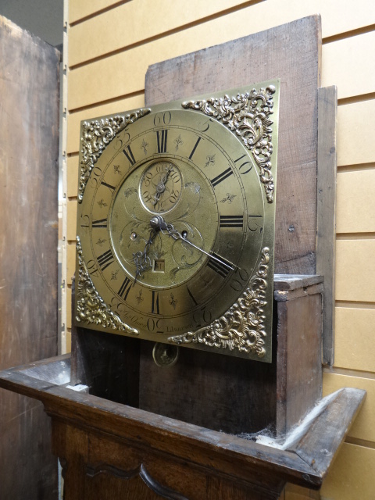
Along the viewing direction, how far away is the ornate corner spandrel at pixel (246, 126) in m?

The ornate corner spandrel at pixel (246, 126) sits about 0.658 metres away.

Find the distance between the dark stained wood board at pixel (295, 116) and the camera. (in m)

Looks like 0.749 metres.

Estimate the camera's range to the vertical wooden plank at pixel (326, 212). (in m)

I'd say 0.731 metres.

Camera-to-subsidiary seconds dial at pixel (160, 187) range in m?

The depth is 0.718 metres.

